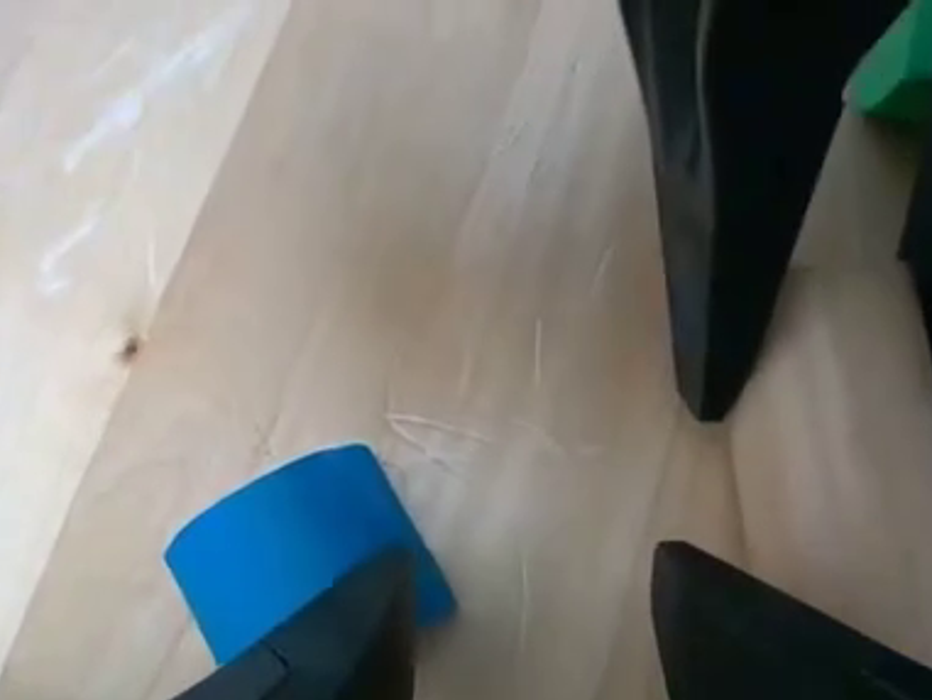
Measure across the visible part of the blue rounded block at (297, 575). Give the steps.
True size: about 3.5 cm
Endpoints: (198, 625), (410, 519)
Size in the image = sqrt((410 - 198)^2 + (625 - 519)^2) = 237 px
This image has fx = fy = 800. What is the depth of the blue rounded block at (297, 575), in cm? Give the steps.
Depth = focal length * true size / size in the image = 800 * 3.5 / 237 = 11.8 cm
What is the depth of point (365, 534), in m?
0.12
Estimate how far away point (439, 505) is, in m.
0.13
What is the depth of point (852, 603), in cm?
10.2
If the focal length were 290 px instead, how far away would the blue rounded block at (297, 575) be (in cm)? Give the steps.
Depth = focal length * true size / size in the image = 290 * 3.5 / 237 = 4.3 cm
